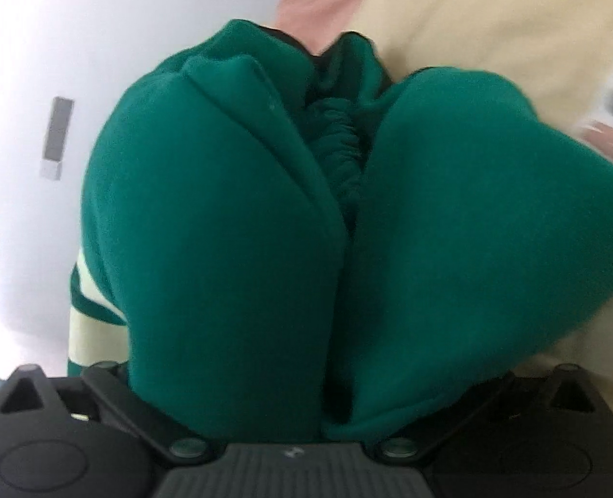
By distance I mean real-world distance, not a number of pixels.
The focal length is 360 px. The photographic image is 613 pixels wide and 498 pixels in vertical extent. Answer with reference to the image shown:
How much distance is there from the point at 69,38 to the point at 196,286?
144.9cm

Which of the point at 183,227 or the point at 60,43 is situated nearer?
the point at 183,227

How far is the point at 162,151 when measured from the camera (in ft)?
0.211

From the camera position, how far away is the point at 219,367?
0.225 feet

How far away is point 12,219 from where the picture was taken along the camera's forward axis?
1170 mm

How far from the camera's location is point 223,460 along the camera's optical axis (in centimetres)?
5.3

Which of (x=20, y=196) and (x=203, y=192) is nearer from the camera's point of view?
(x=203, y=192)

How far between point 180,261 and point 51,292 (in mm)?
1780

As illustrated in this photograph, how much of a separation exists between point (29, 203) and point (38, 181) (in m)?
0.112

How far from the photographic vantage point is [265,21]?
3.683 feet

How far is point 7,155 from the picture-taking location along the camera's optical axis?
105.1cm

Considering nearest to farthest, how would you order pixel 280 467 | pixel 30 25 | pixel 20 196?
pixel 280 467 < pixel 30 25 < pixel 20 196

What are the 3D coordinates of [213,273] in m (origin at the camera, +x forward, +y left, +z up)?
(0.067, 0.018, -0.005)

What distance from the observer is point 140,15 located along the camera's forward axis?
0.983m

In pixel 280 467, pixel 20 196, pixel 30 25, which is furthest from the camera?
pixel 20 196

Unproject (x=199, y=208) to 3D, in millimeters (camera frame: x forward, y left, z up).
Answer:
(65, 20, 8)

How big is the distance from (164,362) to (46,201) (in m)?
1.572

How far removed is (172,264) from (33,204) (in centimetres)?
160.6

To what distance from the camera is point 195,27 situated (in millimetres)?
1071

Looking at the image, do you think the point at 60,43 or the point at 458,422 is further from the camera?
the point at 60,43

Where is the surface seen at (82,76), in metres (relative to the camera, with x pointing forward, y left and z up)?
(1.030, 0.835, 0.657)

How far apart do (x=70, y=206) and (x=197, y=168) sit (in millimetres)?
1543

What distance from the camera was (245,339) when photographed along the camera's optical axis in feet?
0.227
